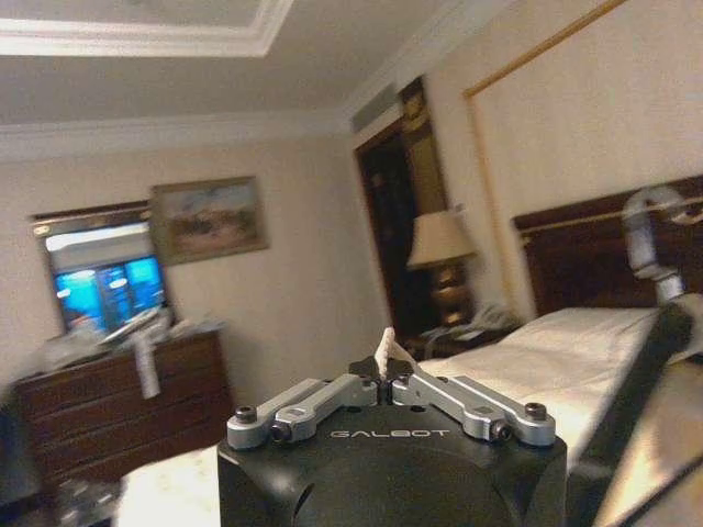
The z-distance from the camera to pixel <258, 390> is 140.4in.
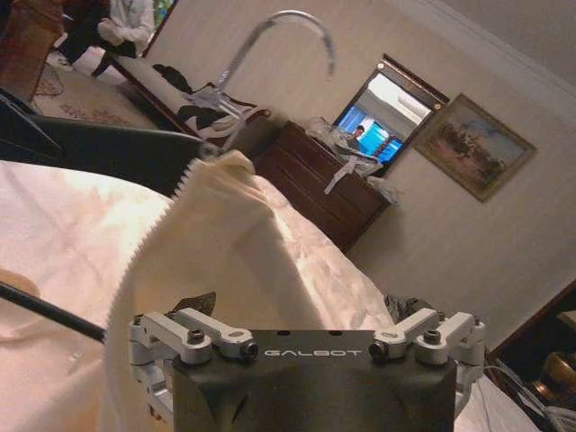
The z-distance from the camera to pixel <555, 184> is 118.9in.
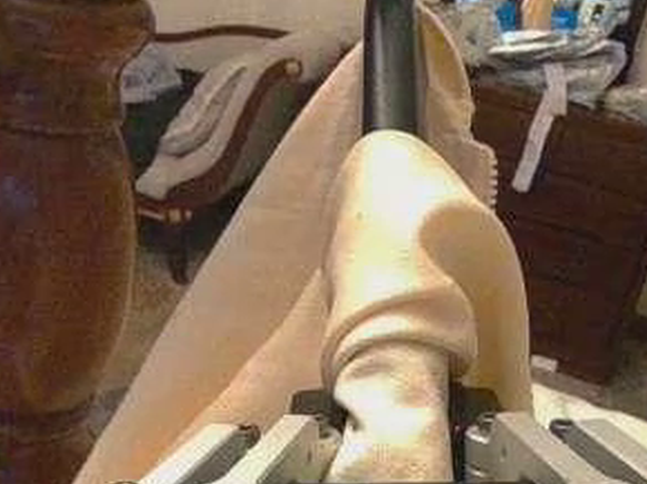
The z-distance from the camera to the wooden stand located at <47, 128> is 13.1in.
